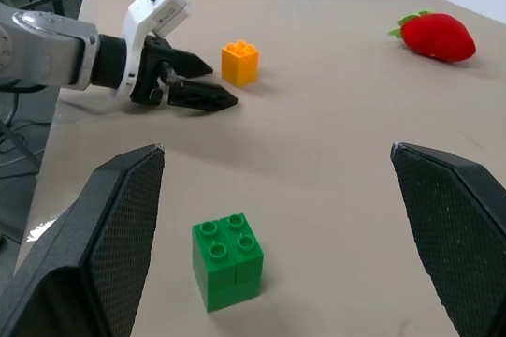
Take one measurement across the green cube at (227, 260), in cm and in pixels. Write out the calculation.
Physical span: about 4.6 cm
Endpoints: (216, 220), (240, 302)
Span in pixels = sqrt((240 - 216)^2 + (302 - 220)^2) = 85 px
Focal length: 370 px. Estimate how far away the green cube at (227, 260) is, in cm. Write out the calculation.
Distance from the camera = focal length * physical span / span in pixels = 370 * 4.6 / 85 = 20.0 cm
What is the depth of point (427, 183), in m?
0.08
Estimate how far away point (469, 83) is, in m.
0.46
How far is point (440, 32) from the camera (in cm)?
49.5
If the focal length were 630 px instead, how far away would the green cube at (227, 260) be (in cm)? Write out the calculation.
Distance from the camera = focal length * physical span / span in pixels = 630 * 4.6 / 85 = 34.1 cm
